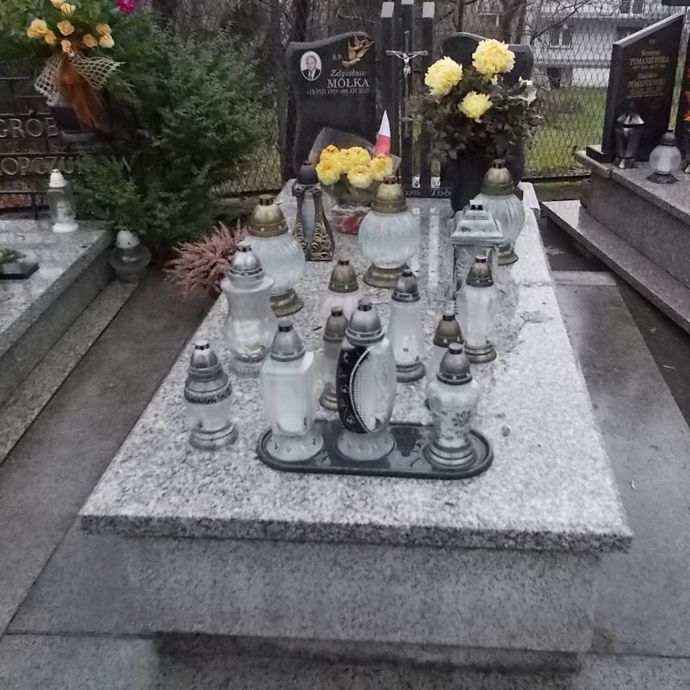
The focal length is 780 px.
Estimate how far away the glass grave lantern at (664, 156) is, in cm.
330.4
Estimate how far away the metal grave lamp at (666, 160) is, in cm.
330.4
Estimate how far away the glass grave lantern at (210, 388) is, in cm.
156.7
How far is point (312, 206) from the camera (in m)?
2.615
